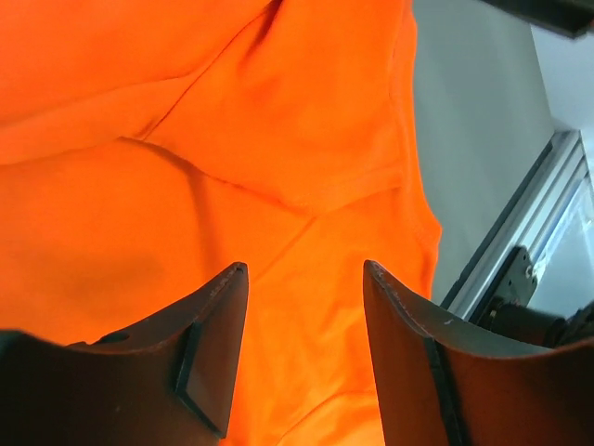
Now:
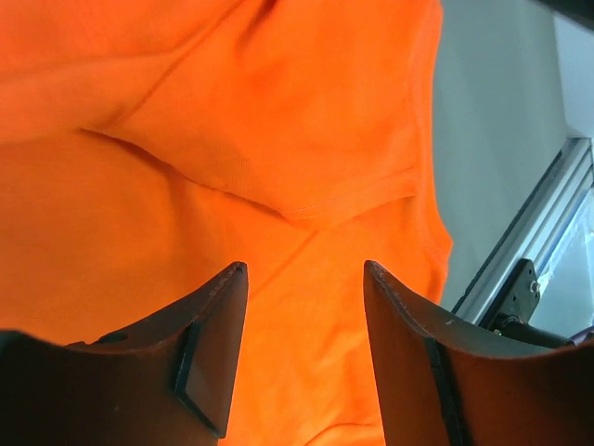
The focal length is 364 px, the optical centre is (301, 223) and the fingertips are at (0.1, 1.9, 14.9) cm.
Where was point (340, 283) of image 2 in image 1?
[338, 264]
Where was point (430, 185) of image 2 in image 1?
[416, 177]
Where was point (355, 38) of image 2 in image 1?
[338, 54]
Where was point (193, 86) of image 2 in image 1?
[206, 101]
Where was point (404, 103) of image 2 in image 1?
[386, 106]
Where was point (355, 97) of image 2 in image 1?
[341, 102]
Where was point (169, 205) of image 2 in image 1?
[190, 197]
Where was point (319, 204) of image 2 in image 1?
[315, 194]
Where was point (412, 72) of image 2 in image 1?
[392, 80]
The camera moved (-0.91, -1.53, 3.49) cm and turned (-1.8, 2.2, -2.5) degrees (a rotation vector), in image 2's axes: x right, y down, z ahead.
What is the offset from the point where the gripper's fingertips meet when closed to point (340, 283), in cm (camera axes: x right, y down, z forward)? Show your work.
Match in image 1: (338, 264)
Lens distortion: small
Without the rotation = (338, 264) rotated by (1.8, -2.2, 2.5) degrees = (322, 254)
Disparity in y = 254 - 283 = -29 px
Pixels from centre = 254 - 223 = 31 px
Depth = (focal length × move down - pixels from centre × move ahead) / disparity = (364 × (-1.53) - 31 × 3.49) / (-29) = (-556.92 - 108.19) / (-29) = -665.11 / (-29) = 22.9 cm
Right of the camera = (x - centre x) × depth / focal length = (340 - 301) × 22.9 / 364 = 2.5 cm
Down from the camera = (y - centre y) × depth / focal length = (283 - 223) × 22.9 / 364 = 3.8 cm
Offset = (right, down, depth) - fingertips = (2.5, 3.8, 22.9) - (0.1, 1.9, 14.9) = (2.4, 1.9, 8.0) cm
Between the fingers? no
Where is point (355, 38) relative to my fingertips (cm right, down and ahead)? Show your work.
Match in image 1: (338, 54)
Lens distortion: small
Without the rotation = (338, 54) rotated by (1.8, -2.2, 2.5) degrees = (332, 42)
Disparity in x = 332 - 355 = -23 px
Pixels from centre = 332 - 301 = 31 px
Depth = (focal length × move right - pixels from centre × move ahead) / disparity = (364 × (-0.91) - 31 × 3.49) / (-23) = (-331.24 - 108.19) / (-23) = -439.43 / (-23) = 19.1 cm
Right of the camera = (x - centre x) × depth / focal length = (355 - 301) × 19.1 / 364 = 2.8 cm
Down from the camera = (y - centre y) × depth / focal length = (38 - 223) × 19.1 / 364 = -9.7 cm
Offset = (right, down, depth) - fingertips = (2.8, -9.7, 19.1) - (0.1, 1.9, 14.9) = (2.7, -11.6, 4.2) cm
Between the fingers? no
